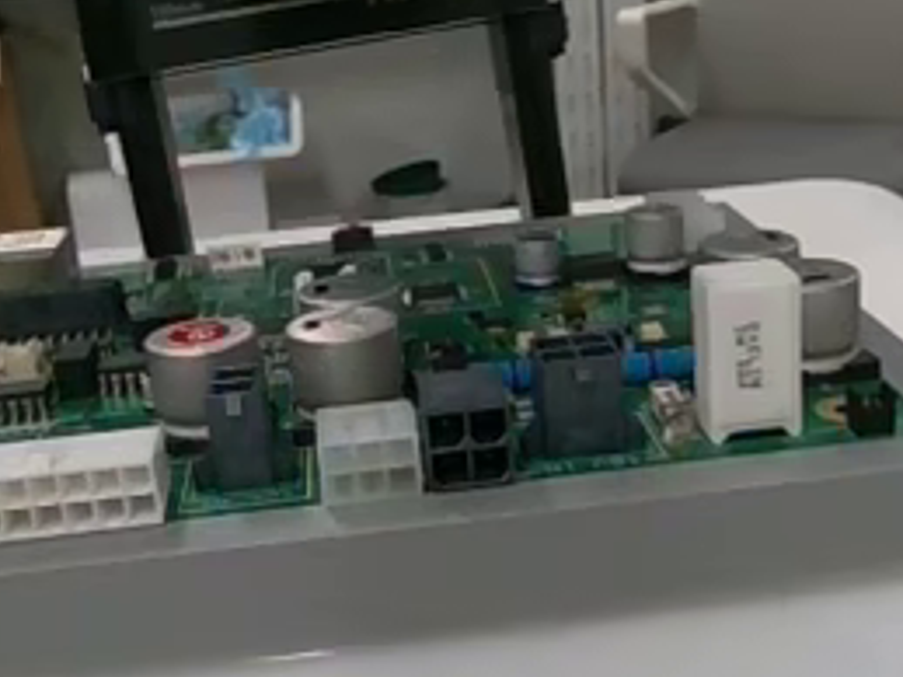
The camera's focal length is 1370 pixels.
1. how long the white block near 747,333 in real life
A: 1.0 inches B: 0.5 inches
A: 1.0 inches
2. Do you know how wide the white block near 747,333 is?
0.6 inches.
